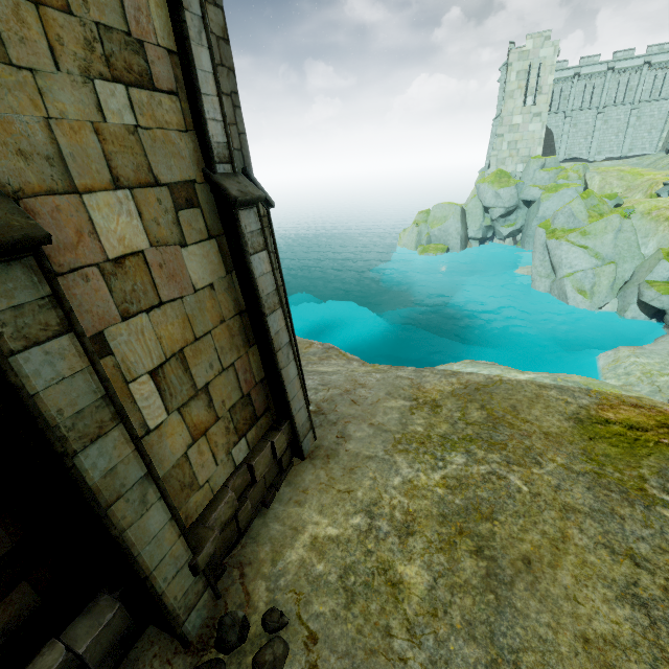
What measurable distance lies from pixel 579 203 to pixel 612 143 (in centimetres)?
3351

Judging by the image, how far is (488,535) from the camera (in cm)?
614

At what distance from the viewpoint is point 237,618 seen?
490 cm

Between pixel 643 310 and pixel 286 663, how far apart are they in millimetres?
27666

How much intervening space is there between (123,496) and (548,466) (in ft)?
26.0

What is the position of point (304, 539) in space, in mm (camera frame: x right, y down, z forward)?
(-554, 3821, 6223)

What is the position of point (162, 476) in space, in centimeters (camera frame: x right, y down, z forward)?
(-251, 207, 488)

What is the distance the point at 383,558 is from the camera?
5898mm

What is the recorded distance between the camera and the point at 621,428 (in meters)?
8.05

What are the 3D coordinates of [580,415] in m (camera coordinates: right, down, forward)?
(6.32, 2.08, 8.59)

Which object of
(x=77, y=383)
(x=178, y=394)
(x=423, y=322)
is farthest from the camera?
(x=423, y=322)

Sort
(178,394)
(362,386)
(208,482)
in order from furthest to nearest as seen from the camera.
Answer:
(362,386)
(208,482)
(178,394)

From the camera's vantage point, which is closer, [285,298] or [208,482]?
[208,482]

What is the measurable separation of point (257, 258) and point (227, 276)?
0.65 meters

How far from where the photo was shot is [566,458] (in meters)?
7.42

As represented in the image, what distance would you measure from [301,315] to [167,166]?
2421 centimetres

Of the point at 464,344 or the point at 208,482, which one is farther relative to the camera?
the point at 464,344

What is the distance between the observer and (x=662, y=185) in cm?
2844

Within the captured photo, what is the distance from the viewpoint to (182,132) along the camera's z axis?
506 centimetres

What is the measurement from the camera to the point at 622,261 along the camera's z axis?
2377 cm

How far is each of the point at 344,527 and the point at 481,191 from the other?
44970mm

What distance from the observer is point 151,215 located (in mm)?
4625
